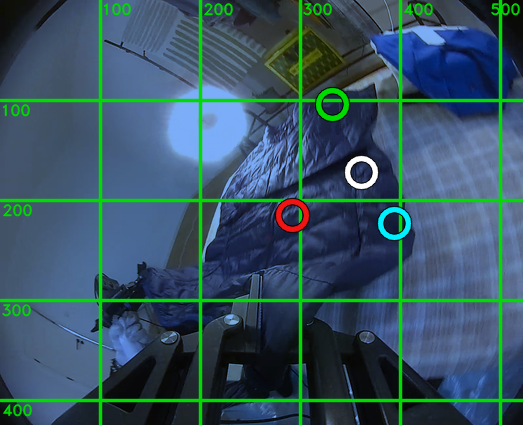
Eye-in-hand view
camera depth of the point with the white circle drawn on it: 10.3 inches.
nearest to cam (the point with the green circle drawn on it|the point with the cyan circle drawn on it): The point with the cyan circle drawn on it.
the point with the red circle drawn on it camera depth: 14.0 inches.
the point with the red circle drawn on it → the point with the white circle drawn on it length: 5.7 inches.
